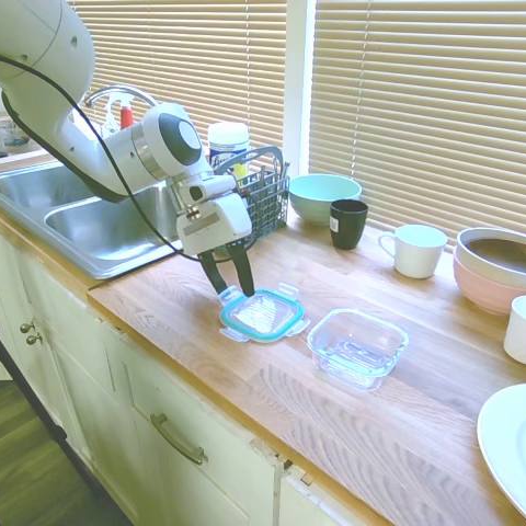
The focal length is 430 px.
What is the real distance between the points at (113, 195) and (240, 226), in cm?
20.3
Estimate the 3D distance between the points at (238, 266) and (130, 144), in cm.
25.4
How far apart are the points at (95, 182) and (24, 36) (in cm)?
26.9
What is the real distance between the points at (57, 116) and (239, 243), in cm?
33.0
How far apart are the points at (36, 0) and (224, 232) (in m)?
0.393
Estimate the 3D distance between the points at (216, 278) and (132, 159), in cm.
27.3
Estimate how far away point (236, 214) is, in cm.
68.4
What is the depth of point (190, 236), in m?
0.802
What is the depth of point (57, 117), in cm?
49.5
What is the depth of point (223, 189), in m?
0.691
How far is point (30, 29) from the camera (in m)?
0.392
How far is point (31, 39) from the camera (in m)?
0.397
